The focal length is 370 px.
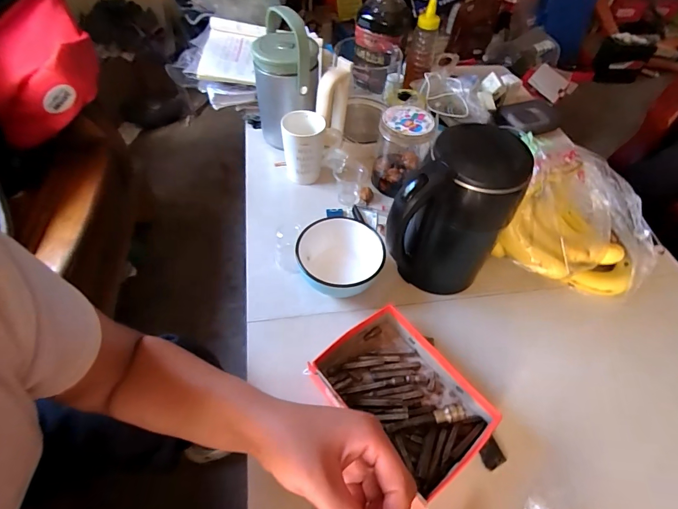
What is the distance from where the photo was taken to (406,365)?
0.523 metres

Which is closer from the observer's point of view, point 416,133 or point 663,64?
point 416,133

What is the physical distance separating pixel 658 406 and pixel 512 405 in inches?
7.88

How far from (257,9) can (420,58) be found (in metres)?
0.813

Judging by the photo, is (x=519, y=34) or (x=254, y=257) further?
(x=519, y=34)

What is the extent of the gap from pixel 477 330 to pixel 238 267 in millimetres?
776

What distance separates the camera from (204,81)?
34.12 inches

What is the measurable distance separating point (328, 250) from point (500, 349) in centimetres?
30.9

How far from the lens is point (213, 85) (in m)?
0.871

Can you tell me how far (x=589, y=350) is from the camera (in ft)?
1.817

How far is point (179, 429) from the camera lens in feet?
1.077

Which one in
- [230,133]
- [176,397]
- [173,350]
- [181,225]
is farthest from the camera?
[230,133]

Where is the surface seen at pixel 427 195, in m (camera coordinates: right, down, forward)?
(0.110, -0.073, 0.452)

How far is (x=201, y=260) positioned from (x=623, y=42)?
230.1 centimetres

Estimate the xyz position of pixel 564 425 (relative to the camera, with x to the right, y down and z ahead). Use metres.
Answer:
(0.304, 0.231, 0.495)

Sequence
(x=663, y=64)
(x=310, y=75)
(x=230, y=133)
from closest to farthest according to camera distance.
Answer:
(x=310, y=75), (x=230, y=133), (x=663, y=64)

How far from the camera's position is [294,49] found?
2.296 ft

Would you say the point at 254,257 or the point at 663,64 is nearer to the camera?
the point at 254,257

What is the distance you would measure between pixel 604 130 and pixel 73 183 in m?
2.221

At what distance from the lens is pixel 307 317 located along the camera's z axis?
580mm

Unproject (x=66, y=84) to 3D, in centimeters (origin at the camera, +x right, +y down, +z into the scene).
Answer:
(-60.8, -37.9, 81.7)

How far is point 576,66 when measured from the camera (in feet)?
6.484

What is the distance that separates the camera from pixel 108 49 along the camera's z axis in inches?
50.23
